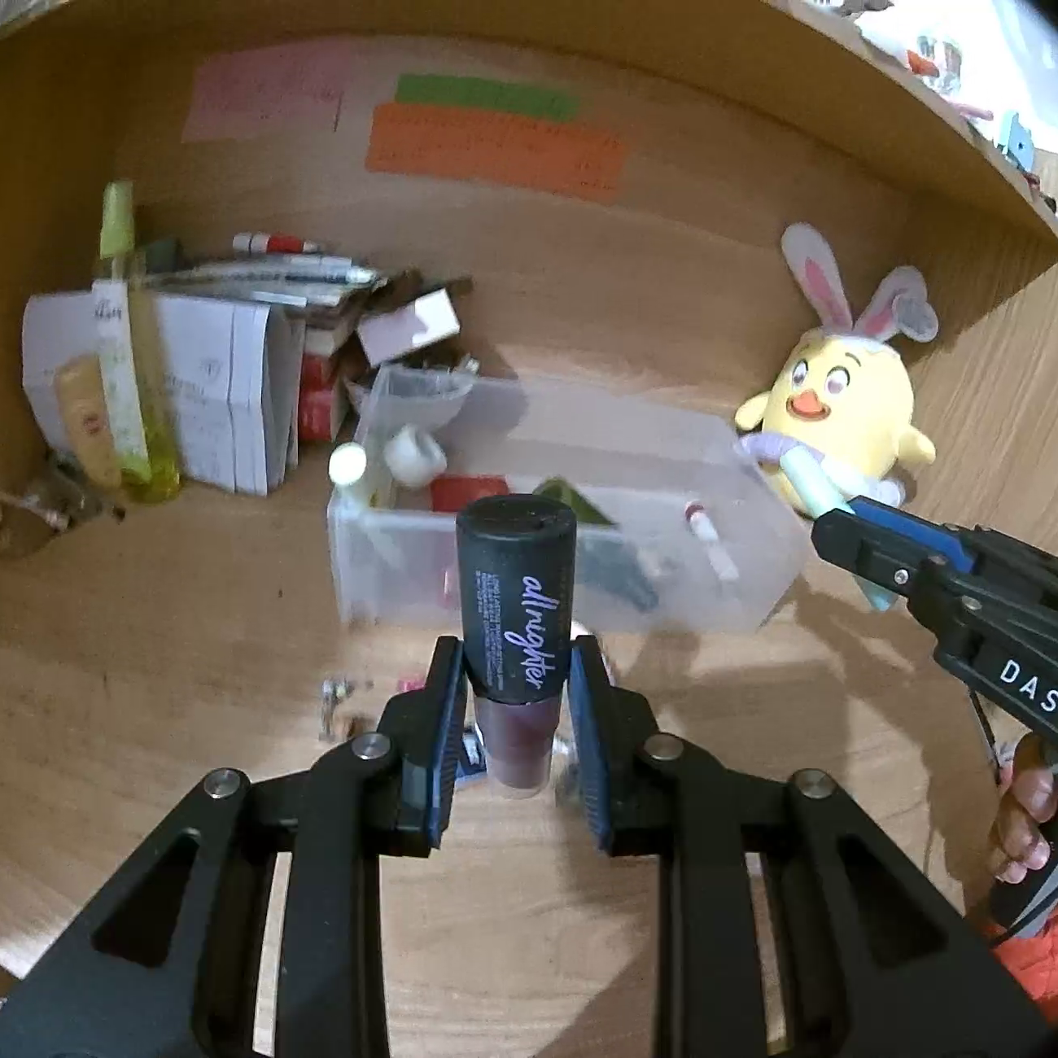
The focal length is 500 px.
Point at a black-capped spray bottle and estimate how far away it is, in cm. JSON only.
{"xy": [516, 603], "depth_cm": 9.8}
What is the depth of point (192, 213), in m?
0.30
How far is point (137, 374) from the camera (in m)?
0.23
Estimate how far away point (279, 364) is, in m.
0.28
